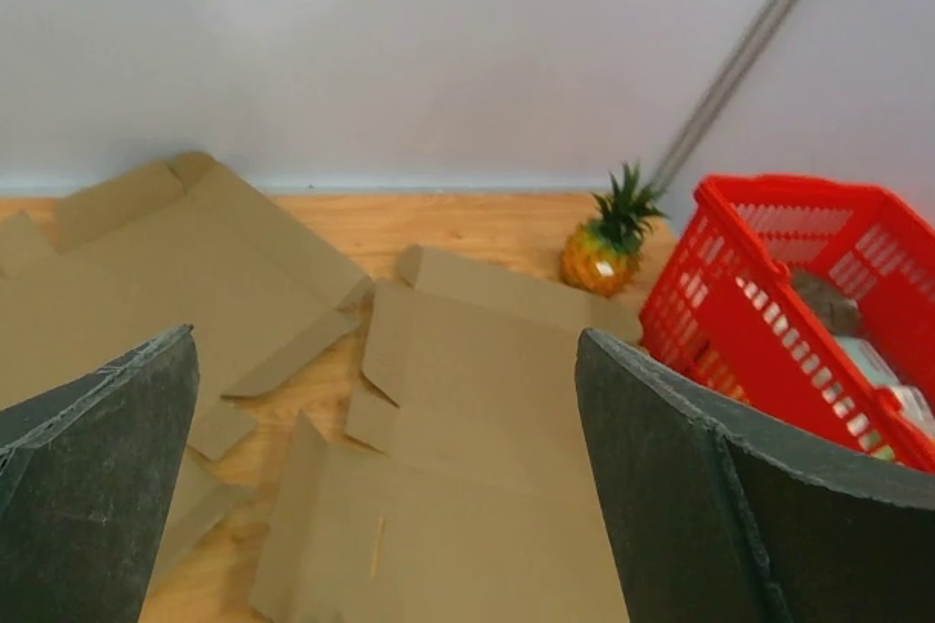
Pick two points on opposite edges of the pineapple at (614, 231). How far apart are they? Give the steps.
True size ≈ 15.3 cm
Edges: (586, 289), (639, 182)
Apparent size = sqrt((639 - 586)^2 + (289 - 182)^2) = 119 px
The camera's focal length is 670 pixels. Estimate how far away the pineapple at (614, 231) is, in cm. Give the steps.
Distance = focal length * true size / apparent size = 670 * 15.3 / 119 = 86.1 cm
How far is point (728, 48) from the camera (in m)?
1.005
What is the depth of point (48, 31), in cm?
68.8
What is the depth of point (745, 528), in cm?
7.8
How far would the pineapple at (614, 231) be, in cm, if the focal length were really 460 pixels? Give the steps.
Distance = focal length * true size / apparent size = 460 * 15.3 / 119 = 59.1 cm
